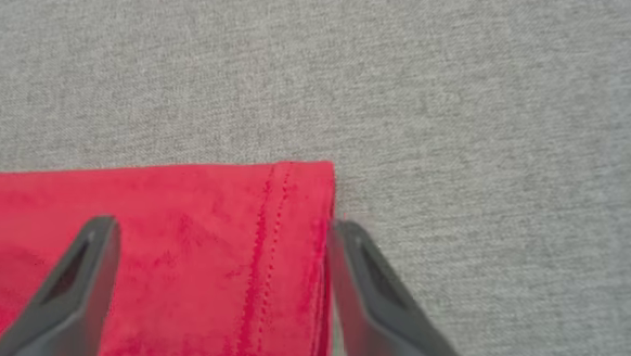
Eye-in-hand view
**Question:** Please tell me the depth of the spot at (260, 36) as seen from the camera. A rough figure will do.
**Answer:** 0.19 m

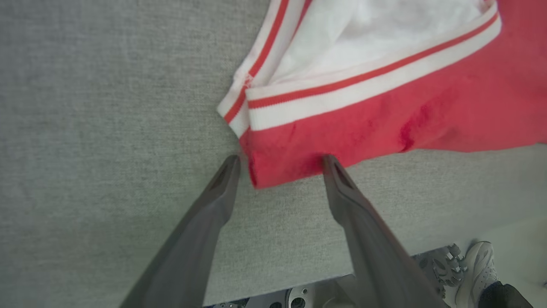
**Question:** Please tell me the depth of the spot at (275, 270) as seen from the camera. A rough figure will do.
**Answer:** 0.14 m

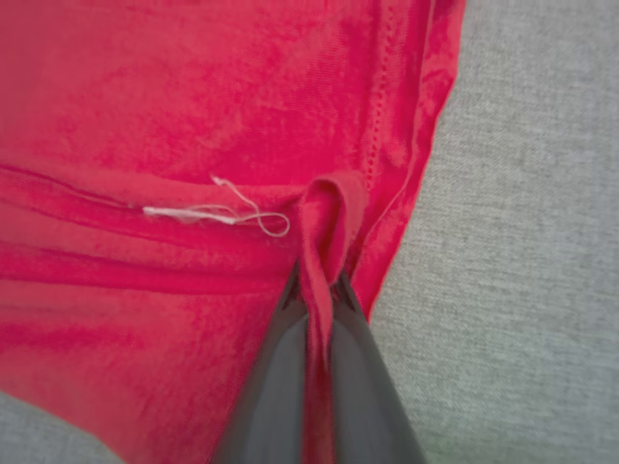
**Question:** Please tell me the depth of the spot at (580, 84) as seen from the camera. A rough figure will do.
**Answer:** 0.10 m

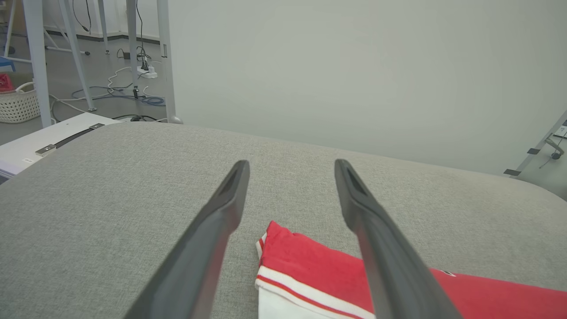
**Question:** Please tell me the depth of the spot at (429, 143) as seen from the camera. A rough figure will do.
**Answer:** 0.69 m

